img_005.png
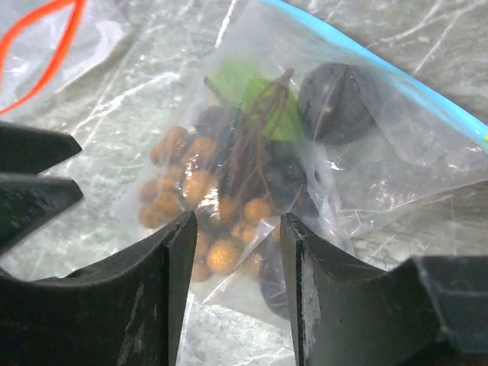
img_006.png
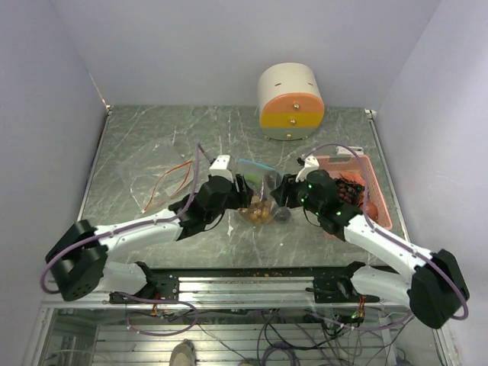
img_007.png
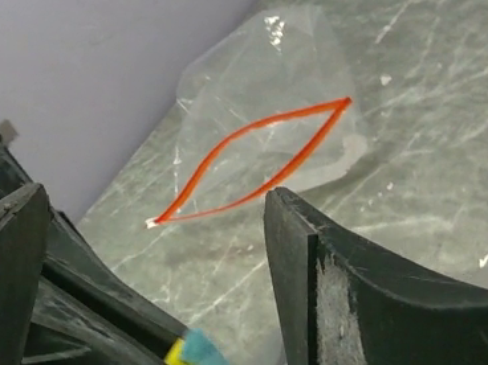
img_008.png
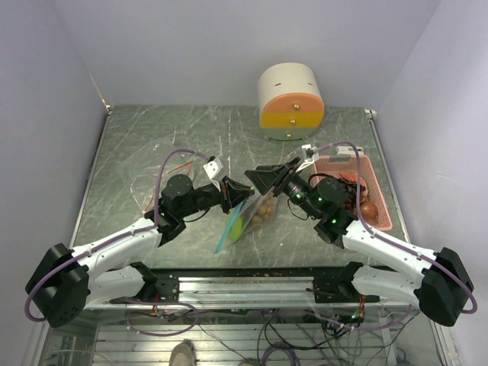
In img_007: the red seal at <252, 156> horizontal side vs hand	Right
